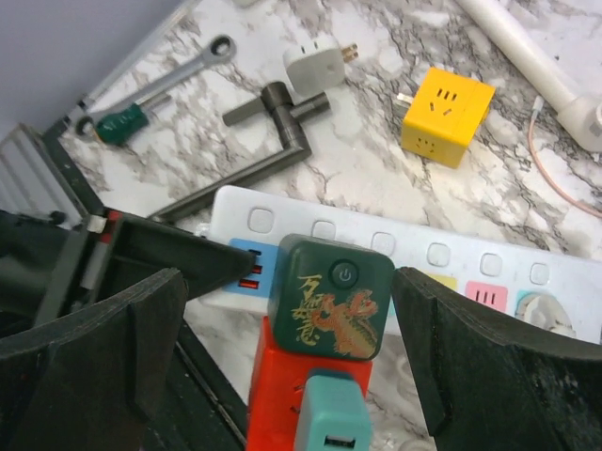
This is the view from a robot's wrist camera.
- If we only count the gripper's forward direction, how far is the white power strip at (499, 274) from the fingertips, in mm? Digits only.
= 64
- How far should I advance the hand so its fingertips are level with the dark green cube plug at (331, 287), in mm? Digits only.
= 13
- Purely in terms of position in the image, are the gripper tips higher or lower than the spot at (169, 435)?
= Higher.
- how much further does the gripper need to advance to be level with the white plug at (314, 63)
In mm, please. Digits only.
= 273
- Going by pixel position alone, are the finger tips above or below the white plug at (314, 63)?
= Below.
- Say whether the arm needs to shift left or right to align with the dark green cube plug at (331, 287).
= right
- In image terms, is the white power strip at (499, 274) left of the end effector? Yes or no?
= No.
